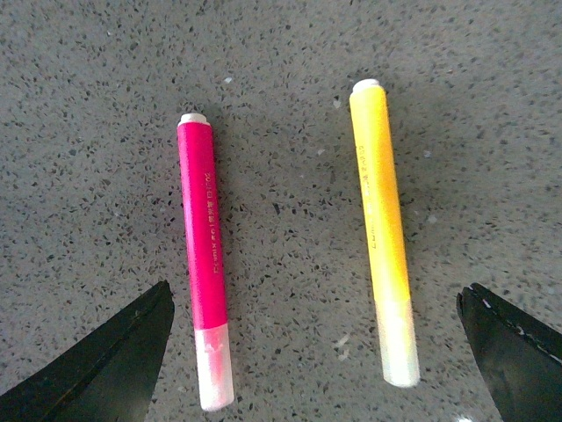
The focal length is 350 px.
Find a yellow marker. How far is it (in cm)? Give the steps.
Position in the image: (367, 100)
Edge pixels: (365, 80), (403, 385)
Apparent span = sqrt((403 - 365)**2 + (385 - 80)**2) = 307 px
Actual span ~ 12.7 cm
Distance from the camera = focal length * actual span / apparent span = 350 * 12.7 / 307 = 14.5 cm
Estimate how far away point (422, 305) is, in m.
0.152
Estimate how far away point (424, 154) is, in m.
0.155
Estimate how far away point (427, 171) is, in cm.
15.4
